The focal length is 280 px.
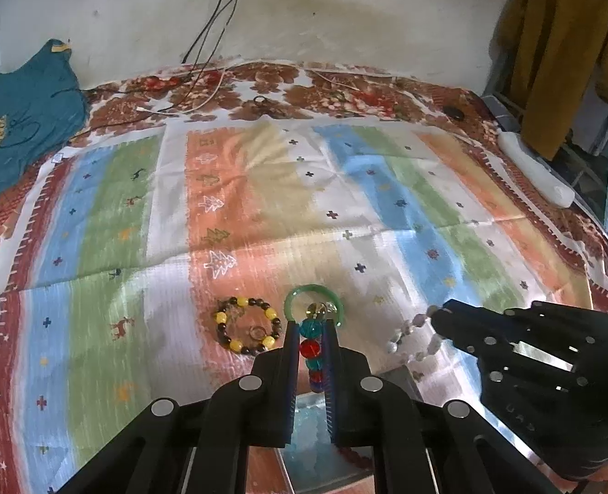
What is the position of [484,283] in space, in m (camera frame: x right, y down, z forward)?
(0.319, 0.061, 0.425)

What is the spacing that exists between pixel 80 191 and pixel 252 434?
1.925 ft

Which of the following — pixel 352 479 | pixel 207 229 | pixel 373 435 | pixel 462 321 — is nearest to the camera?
pixel 373 435

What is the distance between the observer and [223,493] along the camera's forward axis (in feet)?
0.124

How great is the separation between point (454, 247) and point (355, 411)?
1.574 feet

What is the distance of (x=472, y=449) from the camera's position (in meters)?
0.045

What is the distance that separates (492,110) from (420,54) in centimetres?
42.5

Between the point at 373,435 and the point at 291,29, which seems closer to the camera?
the point at 373,435

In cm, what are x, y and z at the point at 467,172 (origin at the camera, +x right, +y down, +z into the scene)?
(47.0, -22.1, 69.9)

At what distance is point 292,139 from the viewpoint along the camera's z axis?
60.9 cm

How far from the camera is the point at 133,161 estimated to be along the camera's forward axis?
497mm

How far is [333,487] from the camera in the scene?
0.201m

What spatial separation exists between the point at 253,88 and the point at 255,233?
602mm

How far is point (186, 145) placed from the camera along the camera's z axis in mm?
550

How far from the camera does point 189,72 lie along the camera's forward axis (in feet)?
2.522

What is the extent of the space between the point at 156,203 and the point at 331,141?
1.381 feet

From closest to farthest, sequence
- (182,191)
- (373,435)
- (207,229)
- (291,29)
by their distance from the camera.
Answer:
1. (373,435)
2. (207,229)
3. (182,191)
4. (291,29)

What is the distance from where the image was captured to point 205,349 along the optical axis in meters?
0.289

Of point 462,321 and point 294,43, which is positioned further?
point 294,43

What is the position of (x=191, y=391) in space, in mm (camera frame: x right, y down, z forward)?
(-119, 150, 251)

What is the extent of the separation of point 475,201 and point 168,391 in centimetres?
72.5

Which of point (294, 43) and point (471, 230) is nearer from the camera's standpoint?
point (471, 230)

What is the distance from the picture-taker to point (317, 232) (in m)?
0.419
